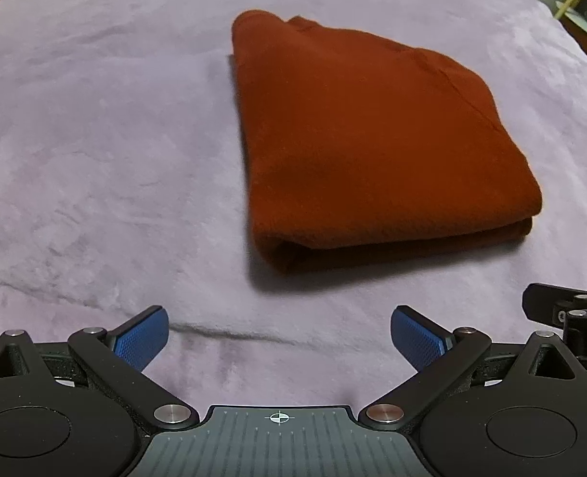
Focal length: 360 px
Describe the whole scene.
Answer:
A folded rust-coloured piece of fabric lies on a pale, greyish-lavender surface with a few creases. The black jaws of a gripper, with blue pads, reach in from the bottom edge.
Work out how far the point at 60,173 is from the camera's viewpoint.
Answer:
24.9 centimetres
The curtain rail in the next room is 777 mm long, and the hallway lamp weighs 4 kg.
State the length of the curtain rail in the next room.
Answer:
The curtain rail is 777 mm long.
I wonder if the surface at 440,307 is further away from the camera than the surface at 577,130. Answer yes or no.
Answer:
no
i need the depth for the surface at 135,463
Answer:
4.9 centimetres
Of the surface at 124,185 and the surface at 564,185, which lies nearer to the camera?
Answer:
the surface at 124,185
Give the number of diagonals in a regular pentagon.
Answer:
Five
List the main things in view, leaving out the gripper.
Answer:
Folded fabric, pale creased surface
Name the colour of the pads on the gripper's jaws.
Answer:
Blue
